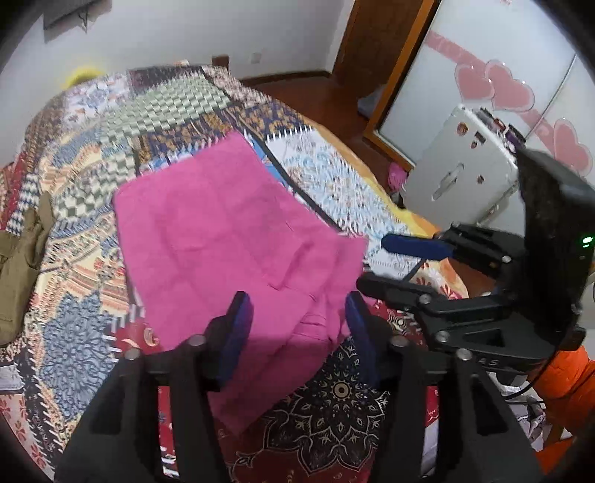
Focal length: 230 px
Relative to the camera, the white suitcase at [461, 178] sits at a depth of 68.2 centimetres.
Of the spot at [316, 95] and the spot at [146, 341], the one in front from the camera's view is the spot at [146, 341].
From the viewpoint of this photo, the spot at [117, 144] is 25.7 centimetres away.
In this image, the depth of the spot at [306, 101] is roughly 151.1 centimetres.
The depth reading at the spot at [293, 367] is 13.0 centimetres.
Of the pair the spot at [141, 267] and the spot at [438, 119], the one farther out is the spot at [438, 119].
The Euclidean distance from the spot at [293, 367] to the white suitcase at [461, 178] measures 88.7 centimetres.
